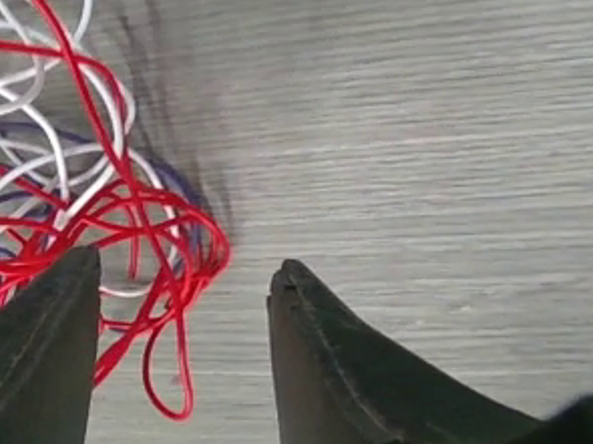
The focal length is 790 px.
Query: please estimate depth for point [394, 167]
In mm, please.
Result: 203 millimetres
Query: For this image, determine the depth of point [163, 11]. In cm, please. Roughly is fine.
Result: 18 centimetres
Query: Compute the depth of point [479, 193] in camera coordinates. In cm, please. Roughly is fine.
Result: 21 centimetres
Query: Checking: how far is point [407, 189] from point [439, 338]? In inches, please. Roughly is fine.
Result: 2 inches
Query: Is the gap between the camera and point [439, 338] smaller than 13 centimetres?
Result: no
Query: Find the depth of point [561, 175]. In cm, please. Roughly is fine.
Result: 20 centimetres
